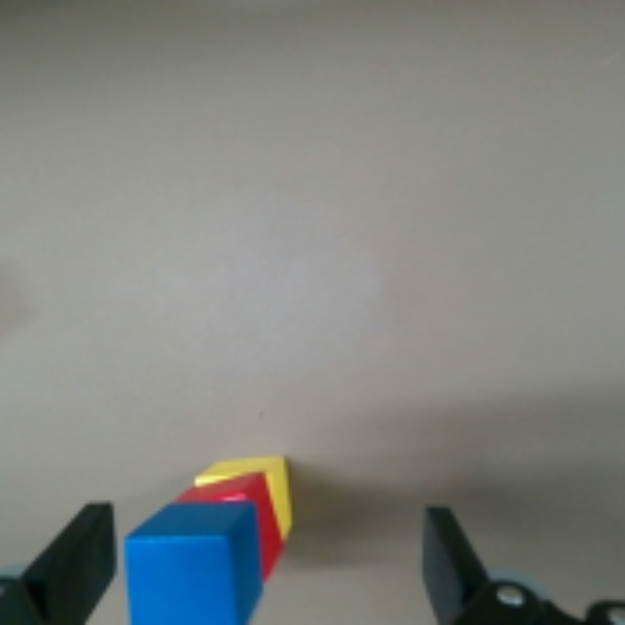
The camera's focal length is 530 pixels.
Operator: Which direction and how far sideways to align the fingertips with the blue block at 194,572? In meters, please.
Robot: 0.035 m left.
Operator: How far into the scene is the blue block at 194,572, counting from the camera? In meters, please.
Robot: About 0.211 m.
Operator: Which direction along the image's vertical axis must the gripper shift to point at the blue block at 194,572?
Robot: That's a move down.
